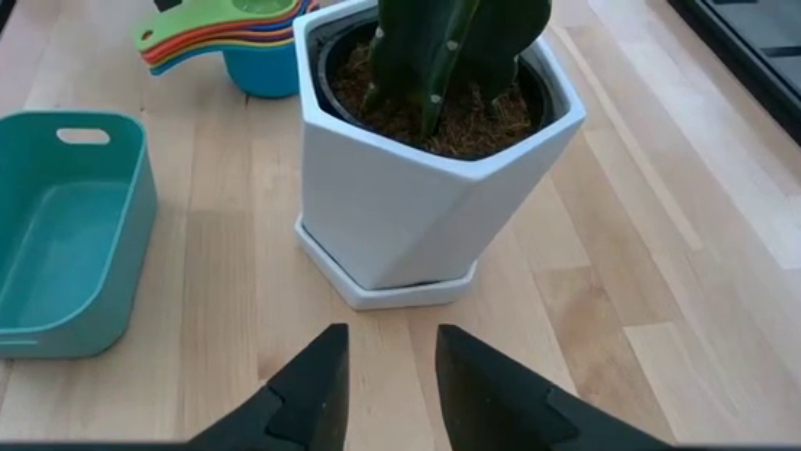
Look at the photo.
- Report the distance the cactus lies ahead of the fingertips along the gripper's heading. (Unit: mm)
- 99 millimeters or so.
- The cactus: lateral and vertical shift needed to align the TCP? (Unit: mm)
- Correction is 26 millimeters to the right and 70 millimeters up.
